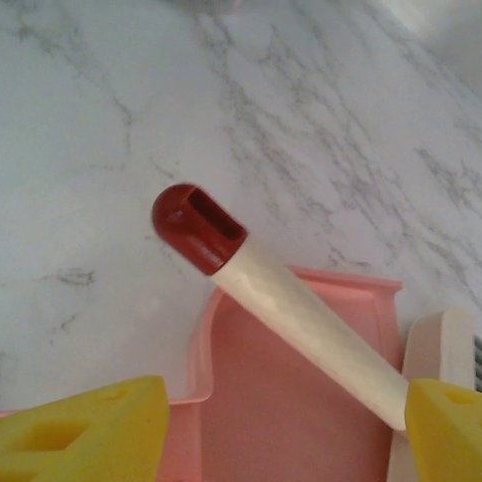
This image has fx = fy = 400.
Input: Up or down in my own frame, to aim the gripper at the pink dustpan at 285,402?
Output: You'd move down.
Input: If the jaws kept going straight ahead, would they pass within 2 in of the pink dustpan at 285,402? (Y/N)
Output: N
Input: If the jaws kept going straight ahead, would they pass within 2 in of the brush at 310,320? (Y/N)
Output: Y
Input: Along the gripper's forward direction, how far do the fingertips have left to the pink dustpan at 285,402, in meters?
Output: Around 0.064 m forward.
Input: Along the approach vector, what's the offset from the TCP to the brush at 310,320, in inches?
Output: Around 2.1 in forward.
